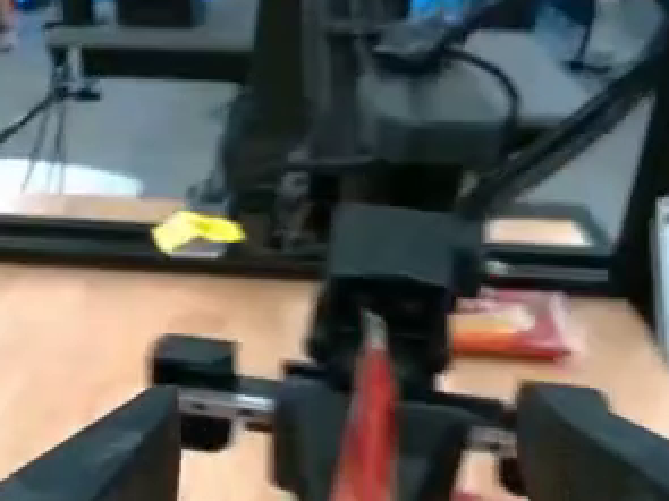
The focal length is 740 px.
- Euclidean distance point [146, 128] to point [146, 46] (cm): 270.6
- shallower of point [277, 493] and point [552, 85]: point [277, 493]
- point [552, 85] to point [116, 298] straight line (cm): 79.6
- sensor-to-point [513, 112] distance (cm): 31.9
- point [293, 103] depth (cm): 62.1
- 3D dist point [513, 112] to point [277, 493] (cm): 27.2
